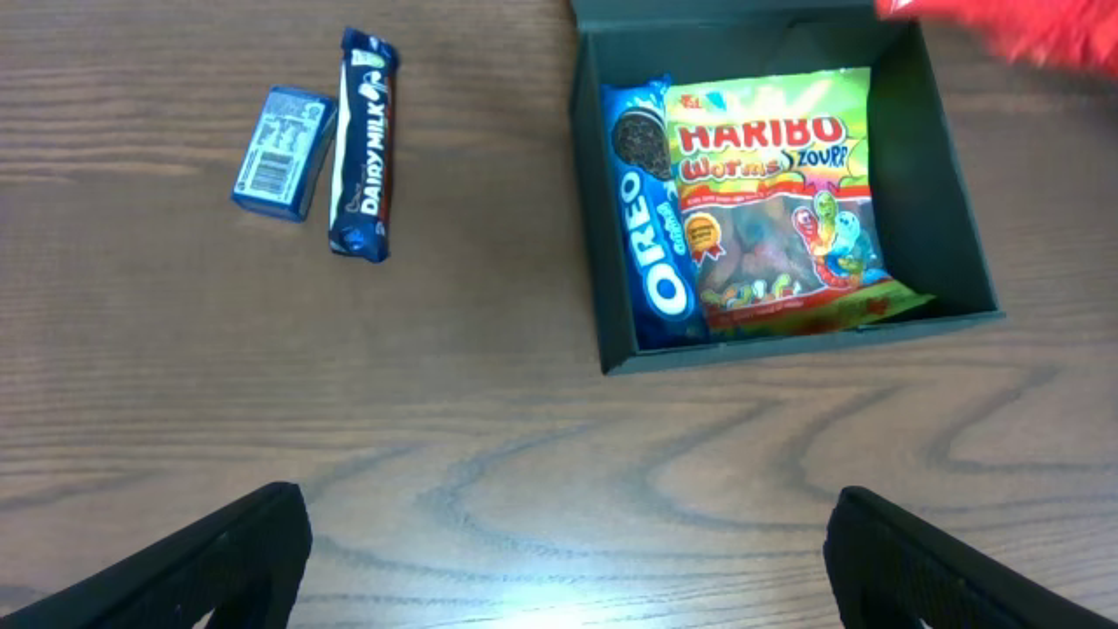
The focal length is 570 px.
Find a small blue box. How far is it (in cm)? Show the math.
Position in the image: (273, 189)
Edges: (266, 213), (306, 90)
Size in pixels = √((306 - 266)² + (213 - 90)²) = 129 px
True size ≈ 8.0 cm
Distance = focal length · true size / size in pixels = 570 · 8.0 / 129 = 35.3 cm
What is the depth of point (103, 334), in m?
0.331
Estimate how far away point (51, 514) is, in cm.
30.9
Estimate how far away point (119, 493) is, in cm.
31.4
